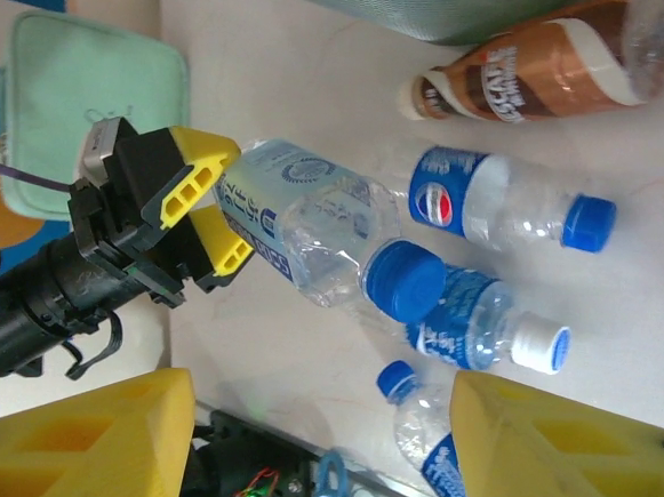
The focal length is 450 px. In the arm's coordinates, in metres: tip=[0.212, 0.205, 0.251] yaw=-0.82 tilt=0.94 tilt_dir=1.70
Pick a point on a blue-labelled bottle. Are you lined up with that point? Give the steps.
Blue-labelled bottle: at (309, 225)
Spot straight below the gripper: (636, 297)
Gap right in the image ≈ -0.084 m
Gap up in the image ≈ 0.039 m
Image right, in the arm's axes = (cos(yaw), sin(yaw)) = (cos(-0.82), sin(-0.82)) = (0.682, -0.731)
Image up, in the arm's axes = (-sin(yaw), cos(yaw)) = (0.731, 0.682)
Move = gap right * image right + gap up * image up = -0.084 * (0.682, -0.731) + 0.039 * (0.731, 0.682) = (-0.029, 0.088) m
Target = tip + move = (0.212, 0.205) + (-0.029, 0.088) = (0.183, 0.293) m
Distance to move = sqrt((-0.029)^2 + 0.088^2) = 0.093 m
Lined up (within 0.02 m)? 0.093 >= 0.02, so no
